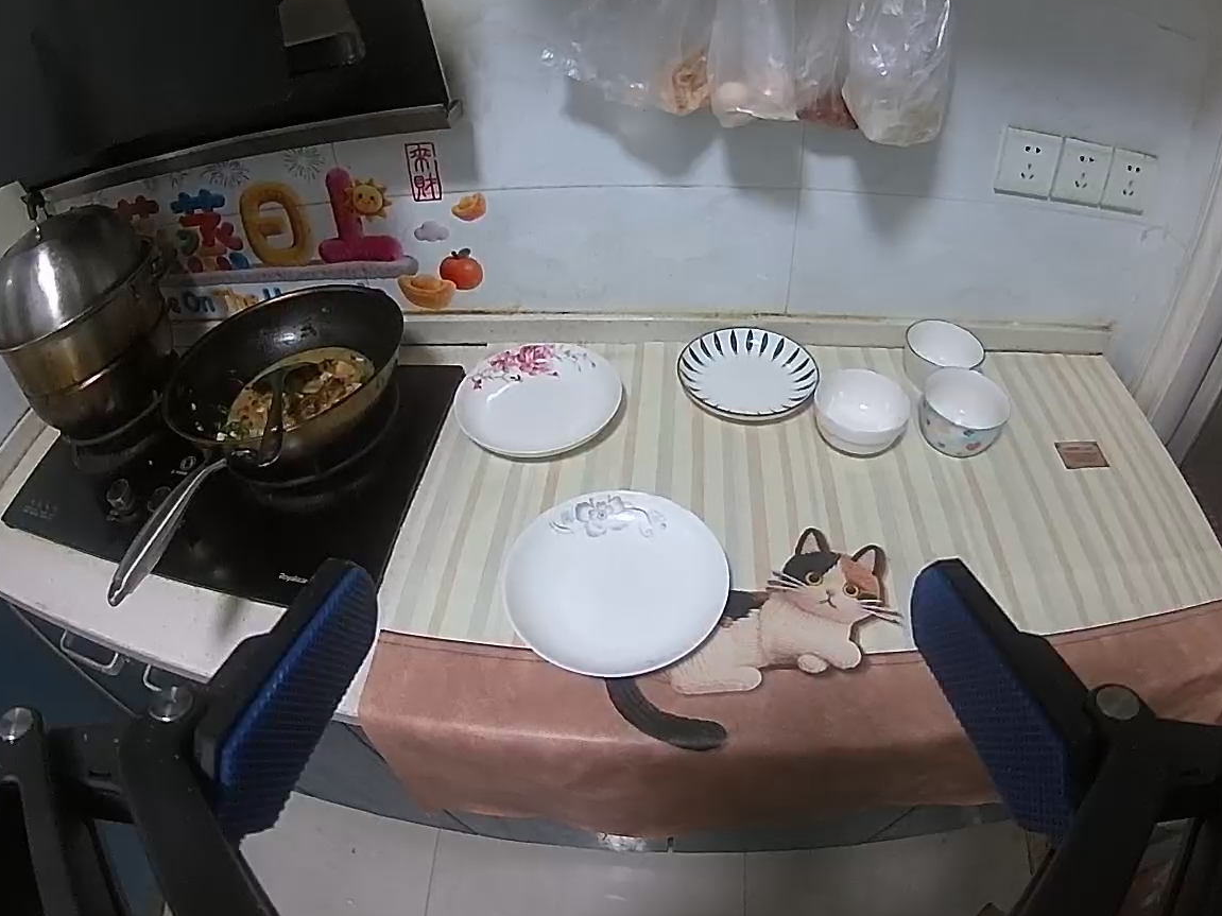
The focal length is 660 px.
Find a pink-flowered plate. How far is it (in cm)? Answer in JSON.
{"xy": [538, 399], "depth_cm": 88.0}
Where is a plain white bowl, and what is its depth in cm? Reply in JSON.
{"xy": [862, 410], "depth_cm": 81.8}
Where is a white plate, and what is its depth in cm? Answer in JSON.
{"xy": [618, 583], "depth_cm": 64.1}
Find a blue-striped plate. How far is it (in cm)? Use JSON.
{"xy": [747, 375], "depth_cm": 90.7}
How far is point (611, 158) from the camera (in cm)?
81.1
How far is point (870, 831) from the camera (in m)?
0.856
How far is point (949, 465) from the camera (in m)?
0.754
